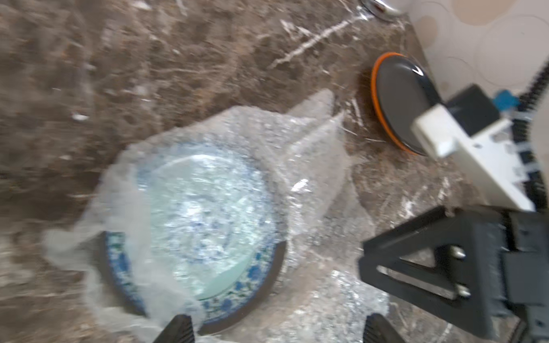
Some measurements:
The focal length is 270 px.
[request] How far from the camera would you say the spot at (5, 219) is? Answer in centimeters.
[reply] 17.5 centimeters
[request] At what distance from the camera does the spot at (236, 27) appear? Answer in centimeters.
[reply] 30.1 centimeters
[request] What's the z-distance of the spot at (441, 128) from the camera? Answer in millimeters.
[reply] 194 millimeters
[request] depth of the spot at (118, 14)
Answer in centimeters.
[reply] 24.1 centimeters
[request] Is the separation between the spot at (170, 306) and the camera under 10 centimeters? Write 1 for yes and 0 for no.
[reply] 0
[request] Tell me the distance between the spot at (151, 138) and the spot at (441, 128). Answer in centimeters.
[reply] 21.7 centimeters
